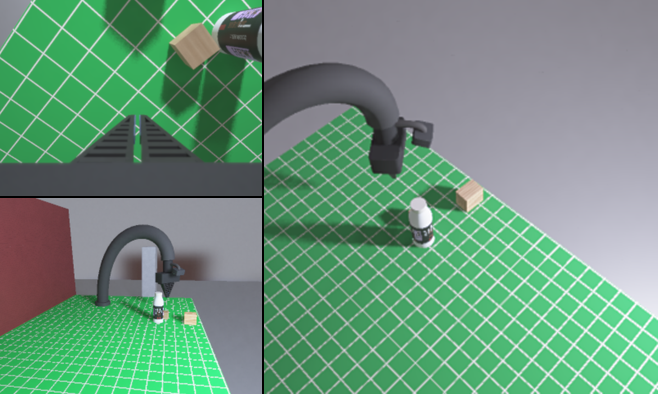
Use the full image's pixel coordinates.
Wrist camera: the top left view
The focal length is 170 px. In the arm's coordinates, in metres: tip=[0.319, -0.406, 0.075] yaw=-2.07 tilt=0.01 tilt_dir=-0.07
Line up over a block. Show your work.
Block: pixel (194, 45)
Going straight down, the gripper lands at: (137, 87)
Gap right in the picture ≈ 0.055 m
Gap up in the picture ≈ 0.053 m
Picture right, in the arm's axes = (cos(yaw), sin(yaw)) = (cos(-2.07), sin(-2.07)) = (-0.479, -0.878)
Picture up, in the arm's axes = (-sin(yaw), cos(yaw)) = (0.878, -0.479)
Move = gap right * picture right + gap up * picture up = 0.055 * (-0.479, -0.878) + 0.053 * (0.878, -0.479) = (0.020, -0.074) m
Goal = tip + move = (0.319, -0.406) + (0.020, -0.074) = (0.339, -0.480) m
Length of the move = sqrt(0.020^2 + (-0.074)^2) = 0.077 m
Lined up already (within 0.02 m)? 0.077 >= 0.02, so no
